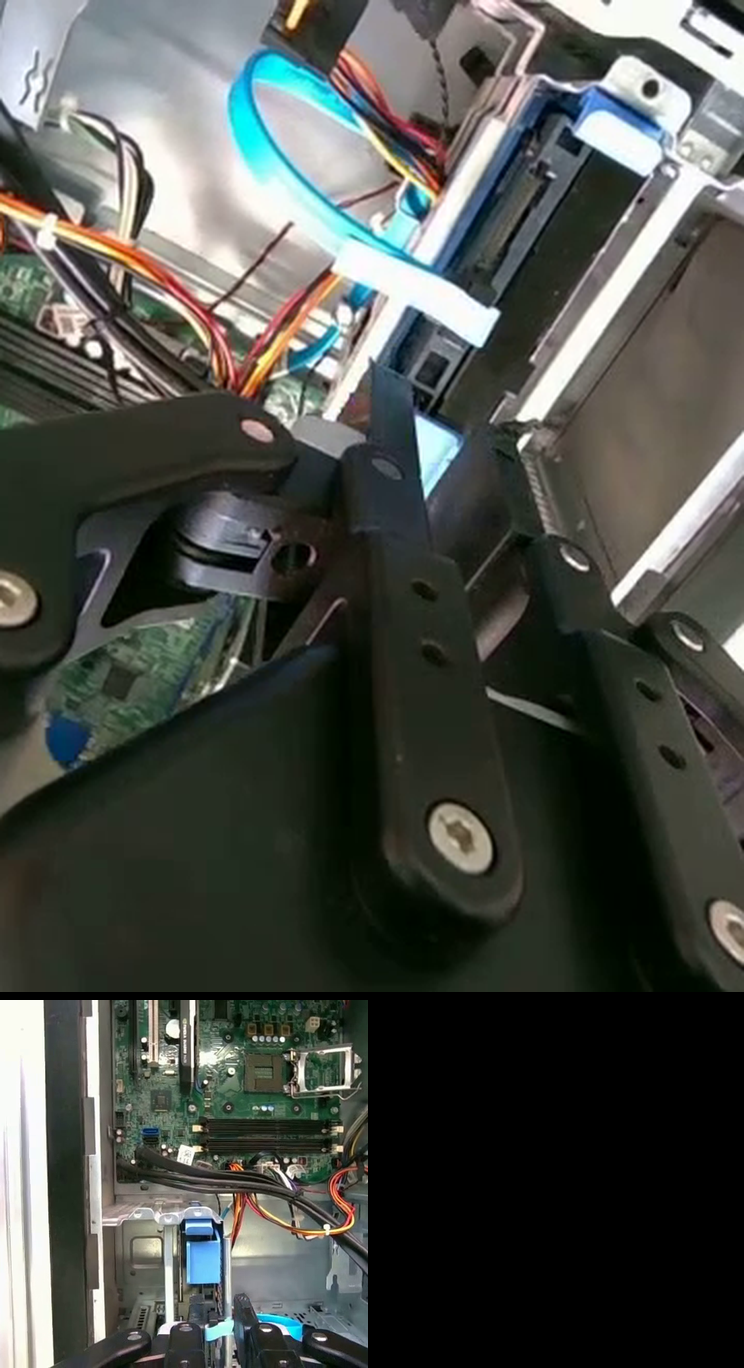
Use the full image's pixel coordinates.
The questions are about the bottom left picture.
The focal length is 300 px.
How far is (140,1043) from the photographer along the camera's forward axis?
315 mm

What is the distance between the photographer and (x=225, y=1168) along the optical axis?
0.32m

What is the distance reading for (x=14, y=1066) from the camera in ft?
1.10

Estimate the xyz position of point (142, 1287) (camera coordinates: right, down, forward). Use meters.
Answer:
(-0.047, 0.117, 0.341)

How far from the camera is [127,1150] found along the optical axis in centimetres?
32.2

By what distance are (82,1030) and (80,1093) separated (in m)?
0.03

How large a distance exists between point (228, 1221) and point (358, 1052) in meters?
0.22

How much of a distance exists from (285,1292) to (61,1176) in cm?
29.3

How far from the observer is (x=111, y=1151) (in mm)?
316

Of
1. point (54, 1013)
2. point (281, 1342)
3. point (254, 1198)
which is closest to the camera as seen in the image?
point (281, 1342)

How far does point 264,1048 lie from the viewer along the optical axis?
12.72 inches

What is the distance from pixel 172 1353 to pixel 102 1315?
9.8 centimetres

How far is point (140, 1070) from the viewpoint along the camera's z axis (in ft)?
1.05

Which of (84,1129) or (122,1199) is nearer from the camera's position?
(84,1129)

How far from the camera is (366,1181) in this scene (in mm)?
315

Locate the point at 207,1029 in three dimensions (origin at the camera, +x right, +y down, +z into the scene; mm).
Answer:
(26, -165, 322)

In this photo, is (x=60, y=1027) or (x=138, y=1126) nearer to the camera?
(x=60, y=1027)
